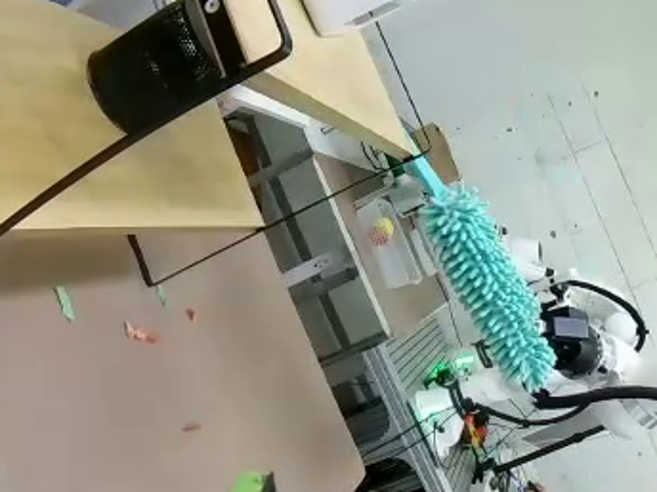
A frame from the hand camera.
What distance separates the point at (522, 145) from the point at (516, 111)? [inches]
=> about 7.2 in
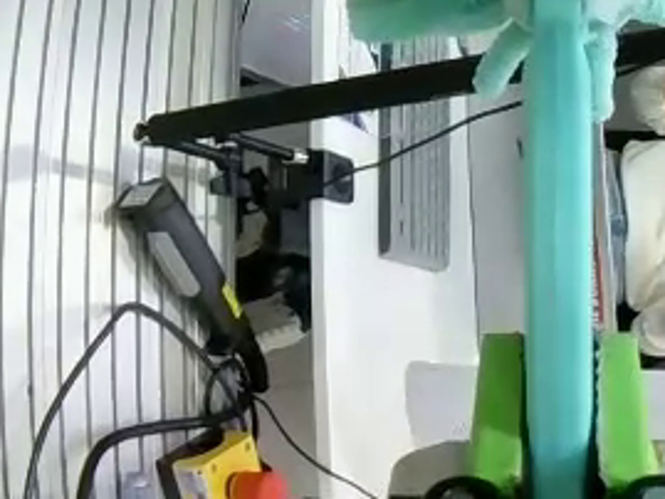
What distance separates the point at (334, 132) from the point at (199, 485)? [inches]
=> about 13.9 in
